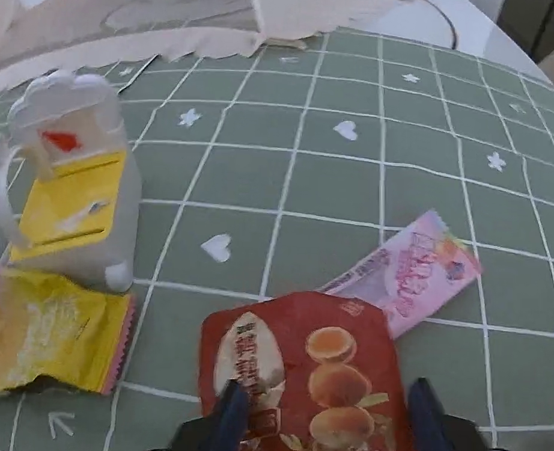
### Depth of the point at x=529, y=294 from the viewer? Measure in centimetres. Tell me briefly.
The distance between the lens and the point at x=529, y=294 is 15.1 centimetres.

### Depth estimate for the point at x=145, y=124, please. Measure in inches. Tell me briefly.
Seen from the camera, the point at x=145, y=124 lies at a depth of 9.2 inches.

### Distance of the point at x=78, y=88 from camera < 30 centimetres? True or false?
true

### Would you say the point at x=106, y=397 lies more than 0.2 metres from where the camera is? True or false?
false

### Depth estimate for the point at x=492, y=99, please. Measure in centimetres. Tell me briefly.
The depth of the point at x=492, y=99 is 26.7 centimetres.

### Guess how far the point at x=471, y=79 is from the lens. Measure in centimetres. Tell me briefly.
Along the camera's viewing axis, the point at x=471, y=79 is 28.7 centimetres out.

